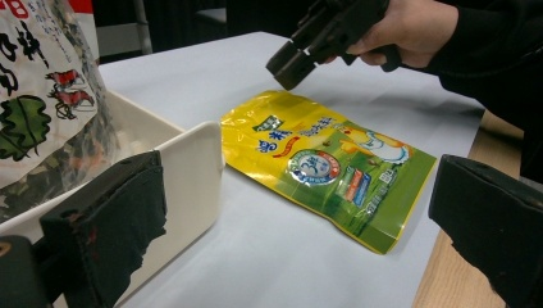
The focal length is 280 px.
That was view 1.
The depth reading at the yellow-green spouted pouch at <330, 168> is 23 cm.
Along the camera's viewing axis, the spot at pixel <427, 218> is 22 cm out.
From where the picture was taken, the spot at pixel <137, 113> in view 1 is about 23 cm away.
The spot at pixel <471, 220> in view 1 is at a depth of 8 cm.
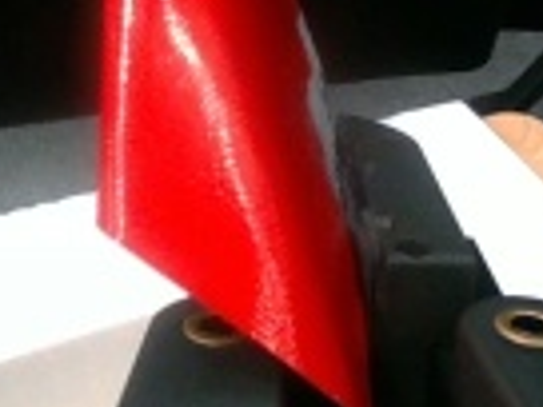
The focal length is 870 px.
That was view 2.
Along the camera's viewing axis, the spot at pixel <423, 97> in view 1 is 41 cm out.
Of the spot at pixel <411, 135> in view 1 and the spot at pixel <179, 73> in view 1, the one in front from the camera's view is the spot at pixel <411, 135> in view 1.
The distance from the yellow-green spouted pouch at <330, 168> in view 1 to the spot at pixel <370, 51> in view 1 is 16 cm.
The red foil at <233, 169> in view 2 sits 8 cm from the camera.
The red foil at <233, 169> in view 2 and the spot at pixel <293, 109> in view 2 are 1 cm apart.
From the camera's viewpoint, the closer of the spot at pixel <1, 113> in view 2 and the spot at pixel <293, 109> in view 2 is the spot at pixel <293, 109> in view 2.
